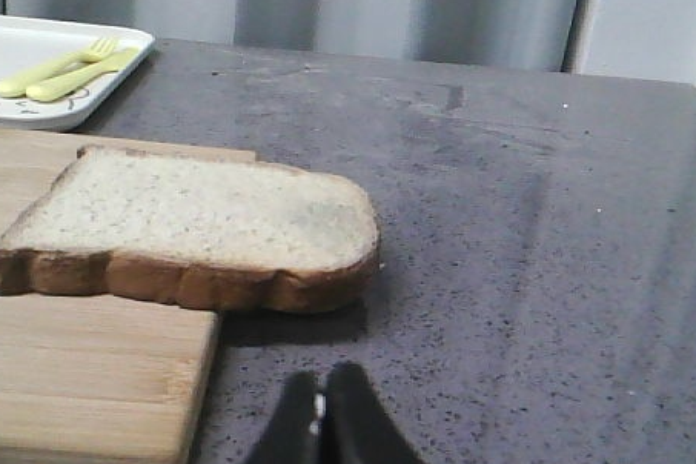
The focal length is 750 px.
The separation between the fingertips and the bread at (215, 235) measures 179 mm.
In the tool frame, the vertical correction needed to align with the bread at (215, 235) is 36 mm down.
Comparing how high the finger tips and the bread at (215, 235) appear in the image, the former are lower.
